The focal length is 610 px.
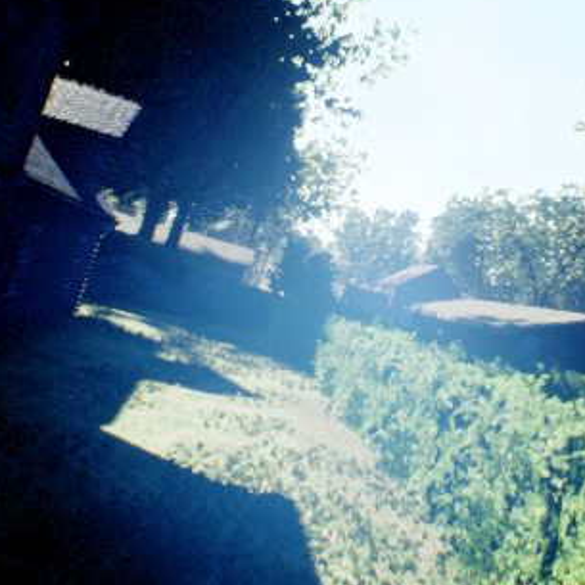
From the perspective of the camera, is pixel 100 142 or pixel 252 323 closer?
pixel 100 142

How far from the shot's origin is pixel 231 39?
41.6 m

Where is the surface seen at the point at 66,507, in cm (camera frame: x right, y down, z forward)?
(-228, 221, 728)

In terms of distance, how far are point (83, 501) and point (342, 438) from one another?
7.04 meters

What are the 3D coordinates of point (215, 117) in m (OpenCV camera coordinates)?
(-4.62, -11.16, 39.51)

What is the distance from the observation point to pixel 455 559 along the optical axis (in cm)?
797

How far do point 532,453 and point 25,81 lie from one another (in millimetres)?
10193

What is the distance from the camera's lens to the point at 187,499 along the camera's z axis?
26.7 ft

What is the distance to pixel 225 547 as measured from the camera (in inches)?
282

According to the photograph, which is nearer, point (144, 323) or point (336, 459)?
point (336, 459)

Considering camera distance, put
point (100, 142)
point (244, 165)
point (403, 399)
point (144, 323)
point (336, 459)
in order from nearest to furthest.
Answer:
point (336, 459)
point (403, 399)
point (100, 142)
point (144, 323)
point (244, 165)

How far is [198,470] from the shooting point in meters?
9.24

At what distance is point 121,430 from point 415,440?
4749mm

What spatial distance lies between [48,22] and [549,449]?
10.8 metres

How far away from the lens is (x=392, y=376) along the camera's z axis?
44.0 feet

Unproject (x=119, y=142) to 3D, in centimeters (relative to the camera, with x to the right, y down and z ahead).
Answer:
(-470, -430, 1817)

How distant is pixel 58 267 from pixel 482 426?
13.3m

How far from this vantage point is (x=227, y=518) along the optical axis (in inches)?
312

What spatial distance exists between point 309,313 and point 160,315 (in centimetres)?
834

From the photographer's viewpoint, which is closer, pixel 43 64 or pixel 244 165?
pixel 43 64

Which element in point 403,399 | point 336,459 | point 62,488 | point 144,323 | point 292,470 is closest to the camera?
point 62,488

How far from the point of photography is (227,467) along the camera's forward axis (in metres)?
9.68

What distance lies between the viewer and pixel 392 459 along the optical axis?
11.3m
